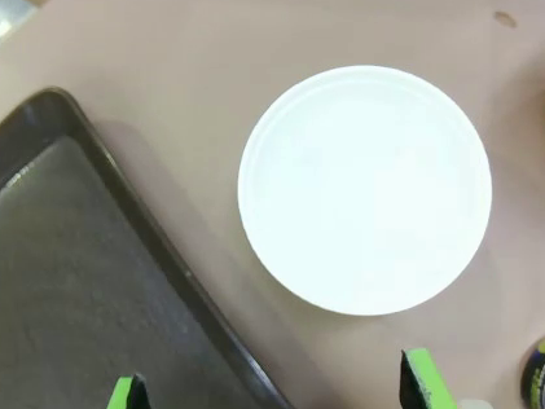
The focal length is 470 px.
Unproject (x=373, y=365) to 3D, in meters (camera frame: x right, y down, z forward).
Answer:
(0.052, 0.083, 0.229)

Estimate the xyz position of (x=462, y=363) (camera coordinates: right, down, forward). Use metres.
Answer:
(0.100, 0.083, 0.223)

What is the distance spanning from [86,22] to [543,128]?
0.997 feet

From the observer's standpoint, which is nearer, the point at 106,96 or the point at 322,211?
the point at 322,211

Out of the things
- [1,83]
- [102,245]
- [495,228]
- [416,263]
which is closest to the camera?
[416,263]

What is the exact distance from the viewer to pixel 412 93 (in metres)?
0.202

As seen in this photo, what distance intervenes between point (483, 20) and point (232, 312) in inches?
9.05

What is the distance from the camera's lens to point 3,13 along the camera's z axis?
135.7 centimetres

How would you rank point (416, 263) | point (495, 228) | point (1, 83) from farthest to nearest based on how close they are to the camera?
point (1, 83) → point (495, 228) → point (416, 263)

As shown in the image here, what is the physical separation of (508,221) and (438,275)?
0.075 metres

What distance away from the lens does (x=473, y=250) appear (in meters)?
0.188

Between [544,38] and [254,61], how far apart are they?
185 mm

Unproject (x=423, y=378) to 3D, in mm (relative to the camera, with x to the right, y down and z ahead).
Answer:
(40, 45, 112)

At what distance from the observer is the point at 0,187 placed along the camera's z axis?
273 mm

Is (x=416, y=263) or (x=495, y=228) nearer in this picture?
(x=416, y=263)

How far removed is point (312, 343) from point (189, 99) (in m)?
0.155

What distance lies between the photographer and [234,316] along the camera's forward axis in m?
0.242

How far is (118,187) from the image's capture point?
0.255 m

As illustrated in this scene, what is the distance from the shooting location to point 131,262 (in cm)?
25.3

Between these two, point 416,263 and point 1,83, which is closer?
point 416,263

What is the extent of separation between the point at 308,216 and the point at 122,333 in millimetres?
125

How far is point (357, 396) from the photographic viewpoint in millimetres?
227

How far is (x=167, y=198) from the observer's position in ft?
0.852
